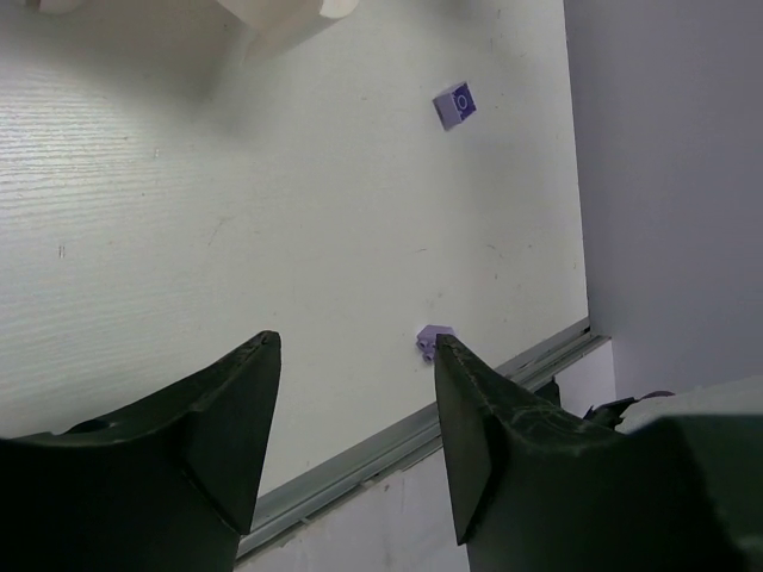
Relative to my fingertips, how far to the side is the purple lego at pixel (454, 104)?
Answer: My estimate is 8.3 centimetres right.
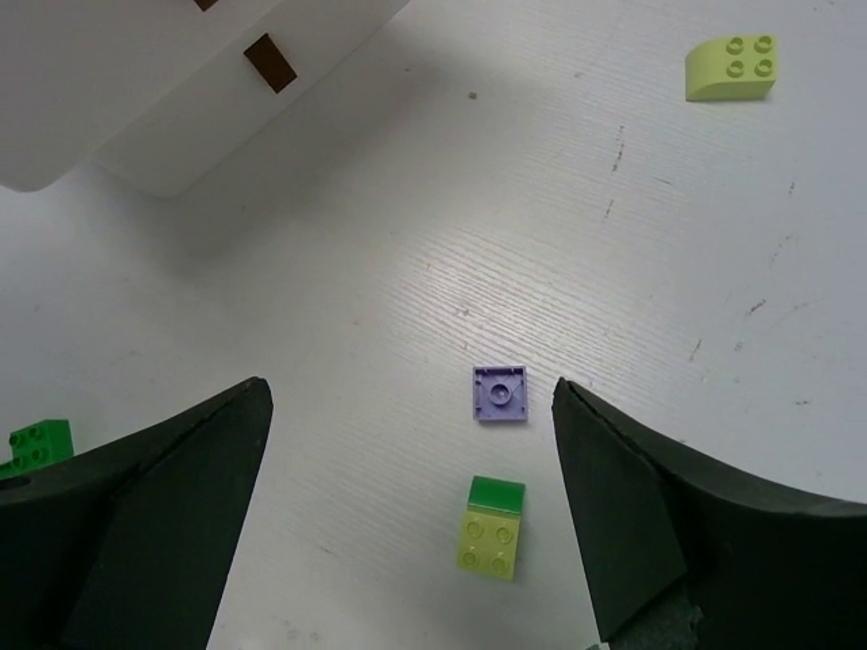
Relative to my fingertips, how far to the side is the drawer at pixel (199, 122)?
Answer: My estimate is 16.0 centimetres left.
